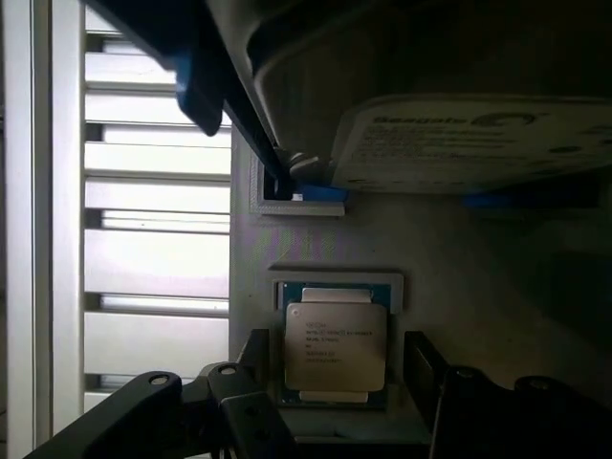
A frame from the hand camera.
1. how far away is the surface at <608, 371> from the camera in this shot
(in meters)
0.166 meters from the camera.
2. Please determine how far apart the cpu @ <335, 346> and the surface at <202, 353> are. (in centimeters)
Around 6.5 centimeters.
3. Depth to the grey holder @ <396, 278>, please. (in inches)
Roughly 6.2 inches from the viewpoint.
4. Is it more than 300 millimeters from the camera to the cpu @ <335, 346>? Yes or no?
no
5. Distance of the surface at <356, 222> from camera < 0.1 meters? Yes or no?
no
